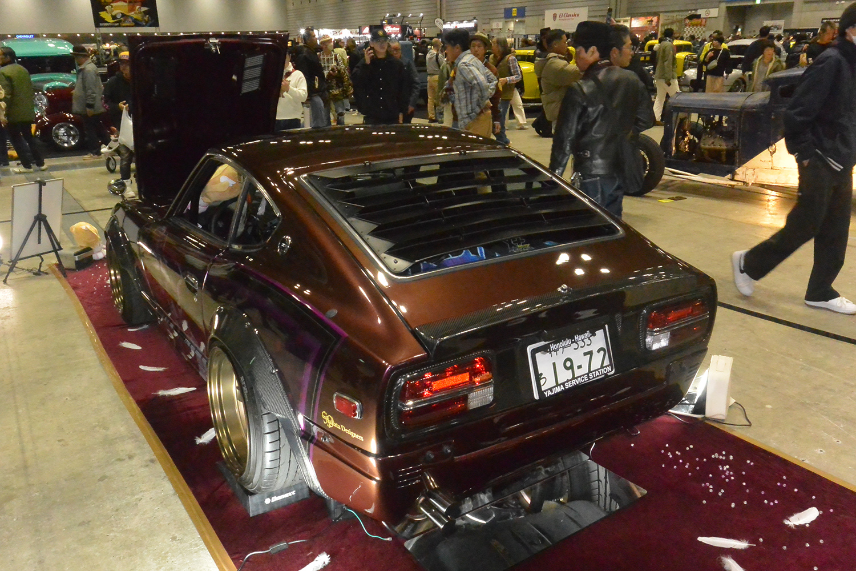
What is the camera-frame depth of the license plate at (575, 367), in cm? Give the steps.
Edges: (530, 372), (611, 351)
Physical size across the view ≈ 26.1 cm
Size in pixels = √((611 - 530)² + (372 - 351)²) = 84 px
Focal length ≈ 690 px
Distance = focal length · physical size / size in pixels = 690 · 26.1 / 84 = 214.4 cm
